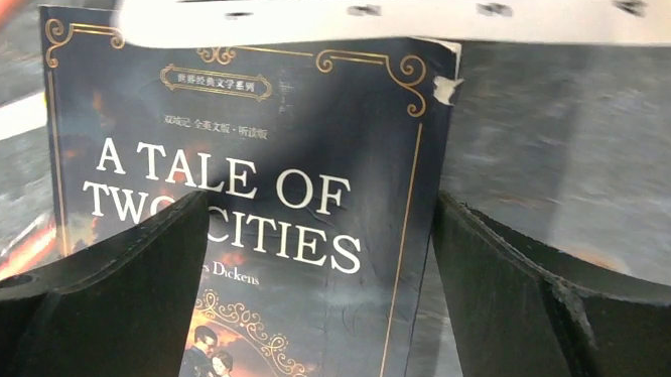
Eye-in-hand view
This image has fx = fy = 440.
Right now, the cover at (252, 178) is 2.4 centimetres from the gripper tips.
